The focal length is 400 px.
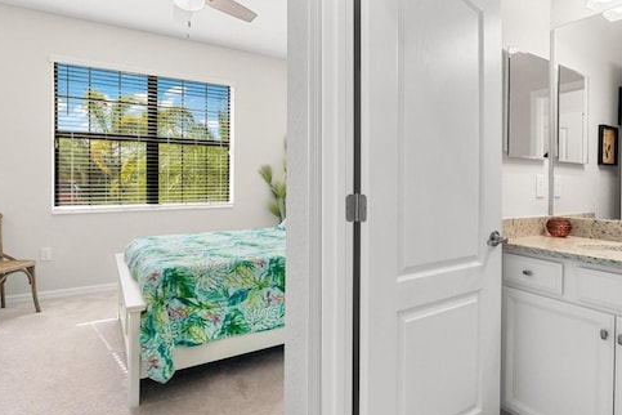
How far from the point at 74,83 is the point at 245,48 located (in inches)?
73.1

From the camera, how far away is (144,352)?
2.10 meters

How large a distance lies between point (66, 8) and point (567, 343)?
4.45m

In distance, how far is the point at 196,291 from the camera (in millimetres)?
2223

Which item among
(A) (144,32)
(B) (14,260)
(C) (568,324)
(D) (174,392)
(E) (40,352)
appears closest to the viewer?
(C) (568,324)

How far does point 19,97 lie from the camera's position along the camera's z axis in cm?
363

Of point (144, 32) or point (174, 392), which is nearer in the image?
point (174, 392)

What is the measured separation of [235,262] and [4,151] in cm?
277

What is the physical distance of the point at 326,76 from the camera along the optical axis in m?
1.26

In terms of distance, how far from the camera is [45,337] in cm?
299

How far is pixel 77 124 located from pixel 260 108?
2013 mm

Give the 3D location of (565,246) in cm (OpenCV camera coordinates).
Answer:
(114, 17, 180)

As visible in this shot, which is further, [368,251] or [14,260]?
[14,260]

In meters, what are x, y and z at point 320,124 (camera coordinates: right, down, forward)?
(0.03, -0.27, 1.30)

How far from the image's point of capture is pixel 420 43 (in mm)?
1368

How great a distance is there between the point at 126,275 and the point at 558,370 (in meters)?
2.41

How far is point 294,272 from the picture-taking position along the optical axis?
1.41 metres

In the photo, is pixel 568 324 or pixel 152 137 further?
pixel 152 137

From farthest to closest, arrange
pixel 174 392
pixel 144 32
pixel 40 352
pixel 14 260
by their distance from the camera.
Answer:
pixel 144 32
pixel 14 260
pixel 40 352
pixel 174 392

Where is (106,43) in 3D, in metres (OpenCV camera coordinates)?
(-2.08, -1.67, 3.97)

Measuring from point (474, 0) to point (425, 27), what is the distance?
0.34m

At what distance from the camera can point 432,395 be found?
4.86 ft

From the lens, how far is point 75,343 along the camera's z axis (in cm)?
289
